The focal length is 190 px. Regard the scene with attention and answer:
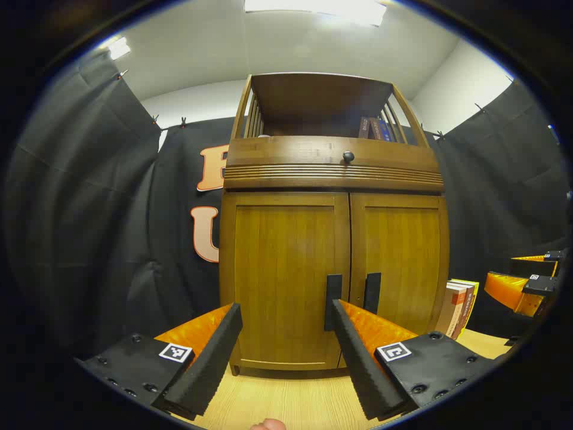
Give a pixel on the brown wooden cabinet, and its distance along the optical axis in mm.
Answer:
(331, 239), 398 mm

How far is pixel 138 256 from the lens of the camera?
75.3 centimetres

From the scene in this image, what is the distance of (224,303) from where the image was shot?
37.3 centimetres

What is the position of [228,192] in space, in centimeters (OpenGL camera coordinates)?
(-13.3, 5.9, -42.5)

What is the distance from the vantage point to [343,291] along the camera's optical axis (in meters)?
0.37

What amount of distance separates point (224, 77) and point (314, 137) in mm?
2593

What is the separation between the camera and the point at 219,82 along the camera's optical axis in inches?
76.99

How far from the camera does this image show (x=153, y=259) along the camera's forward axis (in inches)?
32.80

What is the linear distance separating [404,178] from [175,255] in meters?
1.13

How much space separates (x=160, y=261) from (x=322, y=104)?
1234 mm

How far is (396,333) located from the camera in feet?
0.26

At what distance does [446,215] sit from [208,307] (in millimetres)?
1148

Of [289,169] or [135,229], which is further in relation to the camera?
[135,229]

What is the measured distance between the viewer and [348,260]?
0.39 m

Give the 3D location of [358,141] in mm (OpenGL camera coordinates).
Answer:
(188, 217, -440)

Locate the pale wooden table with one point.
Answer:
(289, 400)

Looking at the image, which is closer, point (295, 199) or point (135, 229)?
point (295, 199)

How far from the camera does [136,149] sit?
80.1 cm

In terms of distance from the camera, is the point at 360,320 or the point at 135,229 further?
the point at 135,229
